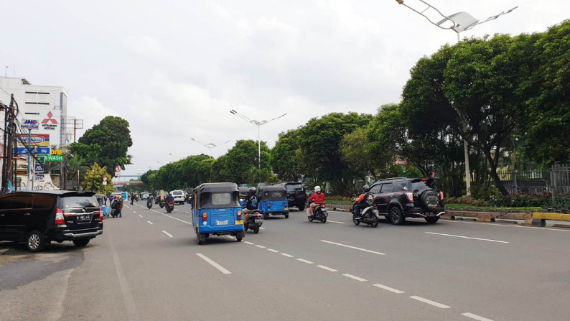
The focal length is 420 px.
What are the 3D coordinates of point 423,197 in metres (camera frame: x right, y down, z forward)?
(5.60, 1.47, 17.11)

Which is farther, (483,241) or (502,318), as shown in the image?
(483,241)

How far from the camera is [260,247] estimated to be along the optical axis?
12.6 m

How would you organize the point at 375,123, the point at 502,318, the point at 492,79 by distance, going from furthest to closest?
the point at 375,123, the point at 492,79, the point at 502,318

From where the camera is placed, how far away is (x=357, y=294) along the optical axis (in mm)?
6594

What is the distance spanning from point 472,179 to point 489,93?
38.9ft

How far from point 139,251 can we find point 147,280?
4683 mm

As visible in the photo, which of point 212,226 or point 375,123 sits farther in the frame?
point 375,123

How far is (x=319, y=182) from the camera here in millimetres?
50469

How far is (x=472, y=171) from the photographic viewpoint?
3030cm

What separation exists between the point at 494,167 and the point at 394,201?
1152 centimetres

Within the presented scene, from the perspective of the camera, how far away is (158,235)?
1728cm

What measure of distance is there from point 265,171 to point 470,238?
48.3 meters

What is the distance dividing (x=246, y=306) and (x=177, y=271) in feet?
11.2

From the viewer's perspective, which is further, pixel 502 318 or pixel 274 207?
pixel 274 207

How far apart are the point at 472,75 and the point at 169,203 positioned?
24402 mm

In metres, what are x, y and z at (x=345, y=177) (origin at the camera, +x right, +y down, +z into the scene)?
(6.53, 1.78, 45.72)

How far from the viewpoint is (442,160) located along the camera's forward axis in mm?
30453

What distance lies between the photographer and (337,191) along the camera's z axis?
46312mm

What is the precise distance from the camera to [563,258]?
9.19 metres

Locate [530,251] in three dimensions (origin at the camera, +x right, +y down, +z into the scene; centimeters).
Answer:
(587, 218, 1017)

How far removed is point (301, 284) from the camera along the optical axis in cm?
744

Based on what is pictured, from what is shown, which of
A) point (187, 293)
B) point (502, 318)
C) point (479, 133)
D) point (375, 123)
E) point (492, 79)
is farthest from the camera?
point (375, 123)
